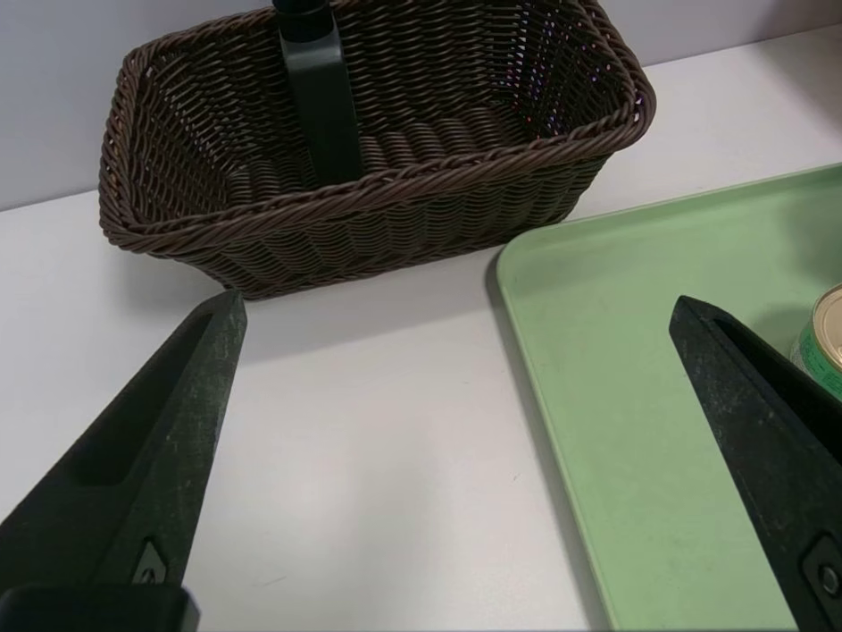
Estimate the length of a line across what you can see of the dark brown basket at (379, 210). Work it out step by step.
Real size ≈ 30.1 cm
Edges: (98, 186), (642, 69)
Size in pixels = √((642 - 98)² + (186 - 69)²) = 556 px
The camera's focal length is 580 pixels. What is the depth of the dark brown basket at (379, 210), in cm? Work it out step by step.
Distance from the camera = focal length × real size / size in pixels = 580 × 30.1 / 556 = 31.4 cm
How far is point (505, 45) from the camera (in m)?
0.418
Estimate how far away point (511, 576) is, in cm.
26.4
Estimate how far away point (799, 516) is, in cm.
8.0
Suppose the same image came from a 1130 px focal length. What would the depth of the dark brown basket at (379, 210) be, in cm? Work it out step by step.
Distance from the camera = focal length × real size / size in pixels = 1130 × 30.1 / 556 = 61.2 cm
